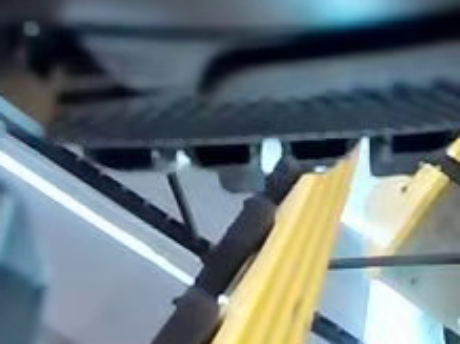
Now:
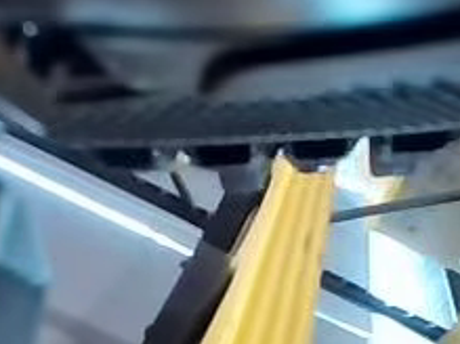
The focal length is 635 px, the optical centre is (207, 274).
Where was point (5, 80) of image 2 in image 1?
on the gripper
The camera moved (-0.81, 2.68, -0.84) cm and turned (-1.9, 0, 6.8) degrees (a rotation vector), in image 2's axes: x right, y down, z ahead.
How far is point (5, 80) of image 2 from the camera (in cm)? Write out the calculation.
In image 1: it moves with the camera, so can't triangulate
Depth by eye ≈ 5.7 cm
